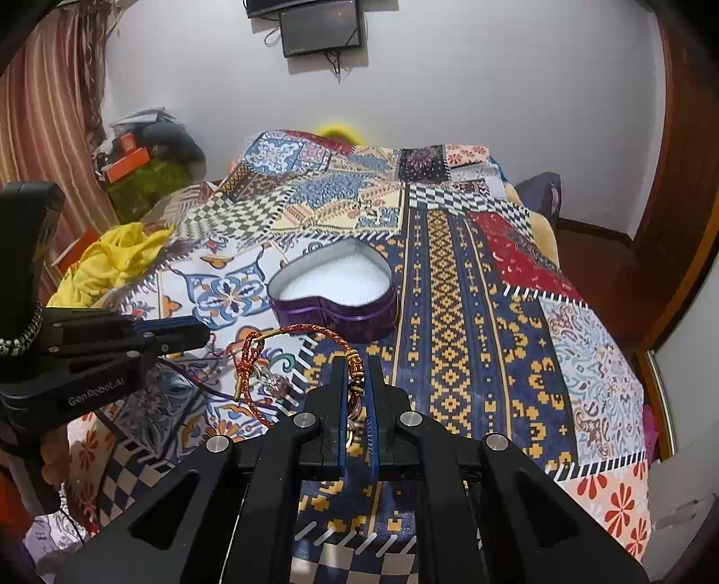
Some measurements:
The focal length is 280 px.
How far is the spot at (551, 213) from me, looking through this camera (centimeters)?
105.9 centimeters.
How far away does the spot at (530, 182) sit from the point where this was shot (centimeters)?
112.8 centimeters.
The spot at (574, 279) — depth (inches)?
42.7 inches.
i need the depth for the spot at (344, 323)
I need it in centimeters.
18.9 centimeters.
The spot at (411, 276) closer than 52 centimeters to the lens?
Yes.
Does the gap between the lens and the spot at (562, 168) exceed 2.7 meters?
No.
